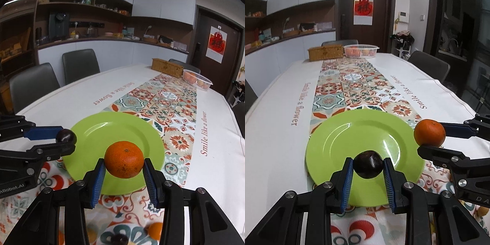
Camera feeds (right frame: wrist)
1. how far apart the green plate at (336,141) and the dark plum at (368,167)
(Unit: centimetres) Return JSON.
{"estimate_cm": 15.5}
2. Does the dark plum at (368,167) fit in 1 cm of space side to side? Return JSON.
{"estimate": false}
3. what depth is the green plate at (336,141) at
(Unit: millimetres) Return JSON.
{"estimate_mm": 248}
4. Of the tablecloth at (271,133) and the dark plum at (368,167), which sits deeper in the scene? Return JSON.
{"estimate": "tablecloth"}
